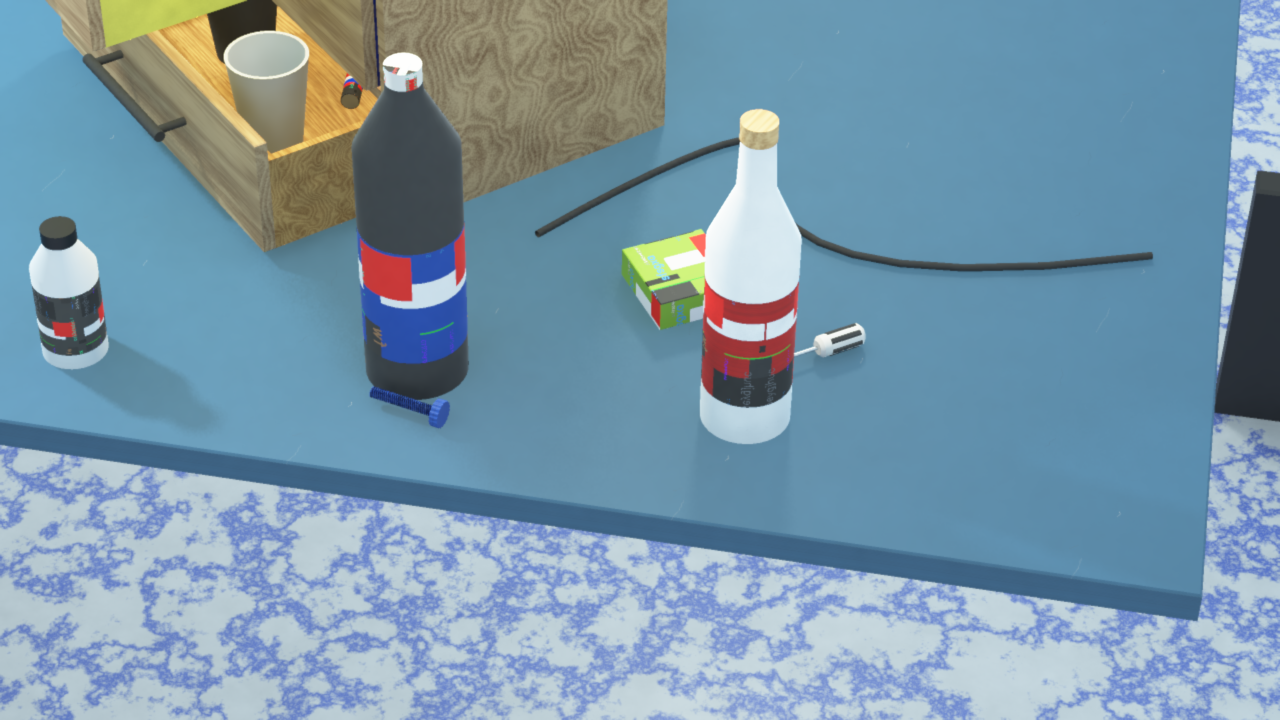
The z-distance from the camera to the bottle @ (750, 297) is 2.25 meters.
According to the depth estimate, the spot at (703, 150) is 2.66 meters from the camera.
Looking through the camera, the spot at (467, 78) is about 2.52 meters away.
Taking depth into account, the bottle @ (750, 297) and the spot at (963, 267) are 0.34 meters apart.
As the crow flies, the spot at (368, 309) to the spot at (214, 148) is 0.28 meters.
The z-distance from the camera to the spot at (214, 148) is 2.53 meters.
